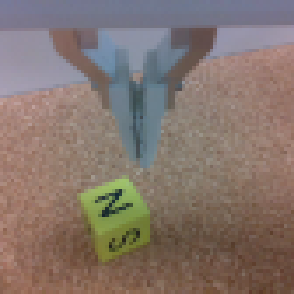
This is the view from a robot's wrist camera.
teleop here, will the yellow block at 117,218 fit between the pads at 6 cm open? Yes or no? Yes.
